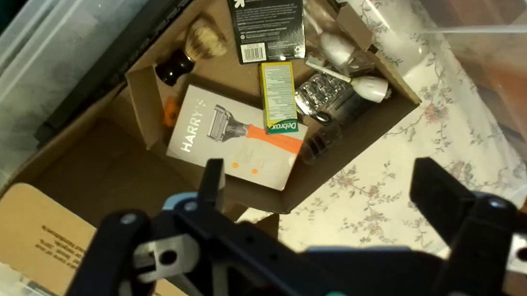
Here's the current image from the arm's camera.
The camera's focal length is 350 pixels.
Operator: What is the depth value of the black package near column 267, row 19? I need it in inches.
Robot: Roughly 18.7 in from the viewpoint.
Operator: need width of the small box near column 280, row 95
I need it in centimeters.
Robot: Best guess: 4.6 cm.
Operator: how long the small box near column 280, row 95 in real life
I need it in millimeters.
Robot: Around 103 mm, longest side.
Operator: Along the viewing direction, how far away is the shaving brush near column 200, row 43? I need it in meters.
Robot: The shaving brush near column 200, row 43 sits about 0.476 m away.
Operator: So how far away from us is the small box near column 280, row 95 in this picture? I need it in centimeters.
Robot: Estimated at 50.1 cm.
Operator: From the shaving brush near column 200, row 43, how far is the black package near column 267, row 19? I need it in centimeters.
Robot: approx 9.7 cm
